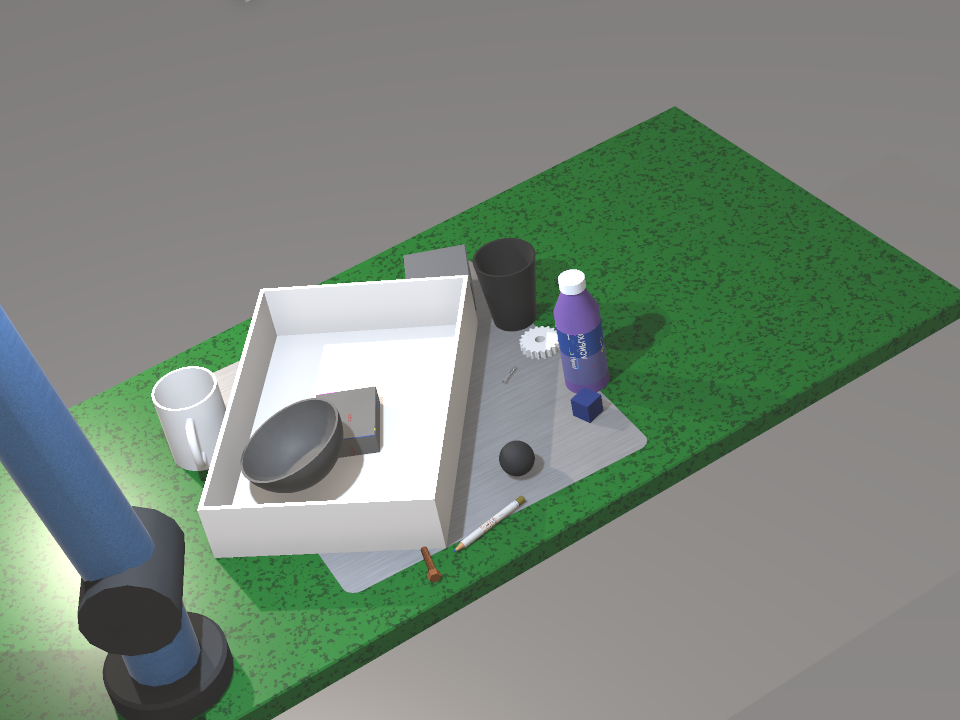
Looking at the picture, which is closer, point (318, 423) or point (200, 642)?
point (200, 642)

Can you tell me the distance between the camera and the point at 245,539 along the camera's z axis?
1992mm

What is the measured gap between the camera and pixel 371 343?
2.254m

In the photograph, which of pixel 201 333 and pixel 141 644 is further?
pixel 201 333

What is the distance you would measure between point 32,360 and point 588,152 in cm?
107.9

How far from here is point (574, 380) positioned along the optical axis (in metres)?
2.116

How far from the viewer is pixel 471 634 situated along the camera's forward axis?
284.4cm

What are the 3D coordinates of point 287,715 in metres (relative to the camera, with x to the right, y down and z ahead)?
(-0.292, 0.539, 2.778)

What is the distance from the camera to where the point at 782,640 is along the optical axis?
2.740m

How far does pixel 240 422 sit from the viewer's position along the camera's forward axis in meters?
2.122

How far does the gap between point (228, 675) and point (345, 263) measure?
1839 mm

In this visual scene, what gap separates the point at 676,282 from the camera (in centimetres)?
225.7

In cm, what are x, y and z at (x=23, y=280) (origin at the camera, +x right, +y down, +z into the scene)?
(-93.8, -16.3, 376.1)

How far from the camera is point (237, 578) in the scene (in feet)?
6.520

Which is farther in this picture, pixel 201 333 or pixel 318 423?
pixel 201 333

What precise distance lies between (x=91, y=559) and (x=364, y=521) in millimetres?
339

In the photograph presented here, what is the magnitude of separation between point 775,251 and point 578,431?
386 mm
